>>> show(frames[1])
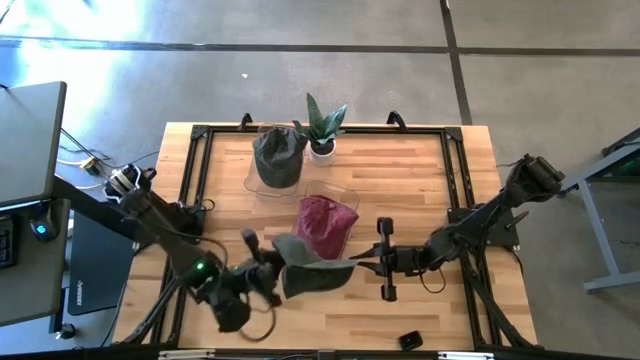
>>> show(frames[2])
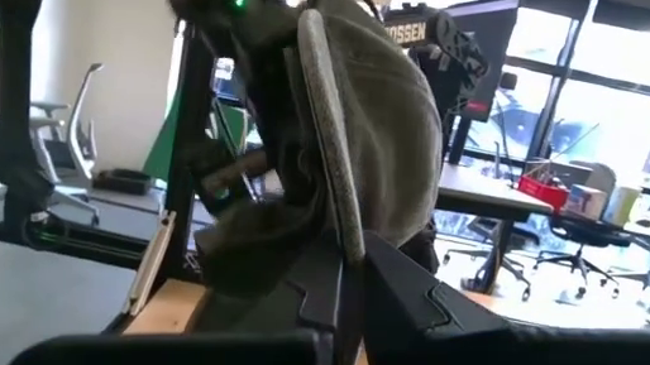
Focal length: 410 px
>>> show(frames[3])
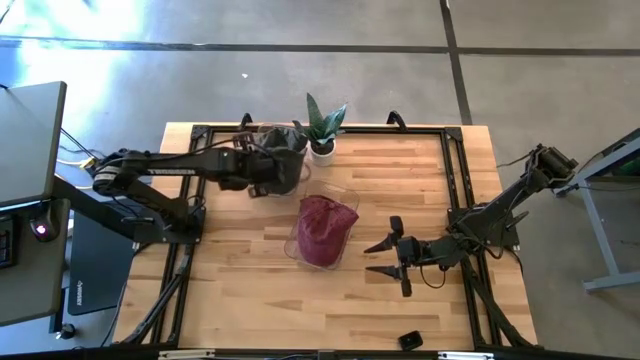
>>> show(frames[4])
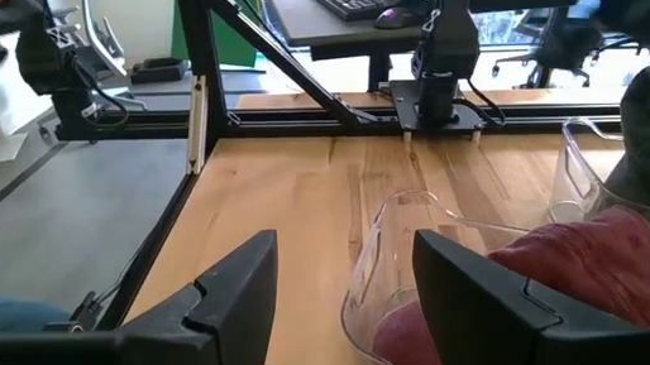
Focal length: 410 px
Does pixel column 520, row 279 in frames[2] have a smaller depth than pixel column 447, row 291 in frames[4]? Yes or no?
No.
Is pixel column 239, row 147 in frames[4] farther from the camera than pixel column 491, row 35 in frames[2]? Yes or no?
No.
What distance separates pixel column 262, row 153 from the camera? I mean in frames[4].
25.4 inches.
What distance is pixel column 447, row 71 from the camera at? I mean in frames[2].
20.9 inches.
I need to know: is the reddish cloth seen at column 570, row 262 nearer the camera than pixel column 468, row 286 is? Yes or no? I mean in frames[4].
No.
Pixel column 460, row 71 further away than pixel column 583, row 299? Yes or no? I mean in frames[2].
No.
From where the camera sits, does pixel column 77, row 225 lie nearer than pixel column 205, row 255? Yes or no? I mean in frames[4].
No.
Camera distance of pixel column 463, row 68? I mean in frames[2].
21.2 inches.
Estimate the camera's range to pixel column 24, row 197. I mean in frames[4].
84.5 inches.
